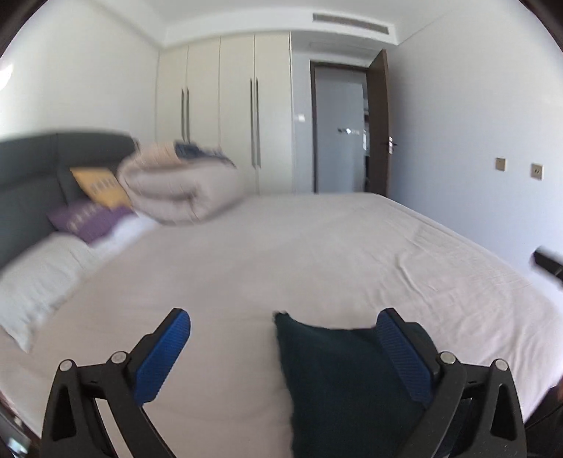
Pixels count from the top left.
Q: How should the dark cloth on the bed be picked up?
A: Pinch a raised fold of the fabric firmly and lift it slowly so that it doesn't drag the bedding.
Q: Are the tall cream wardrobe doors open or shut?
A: shut
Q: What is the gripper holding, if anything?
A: nothing clearly gripped; a dark cloth lies between its fingers
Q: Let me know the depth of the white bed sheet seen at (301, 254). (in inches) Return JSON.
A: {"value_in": 26.2}
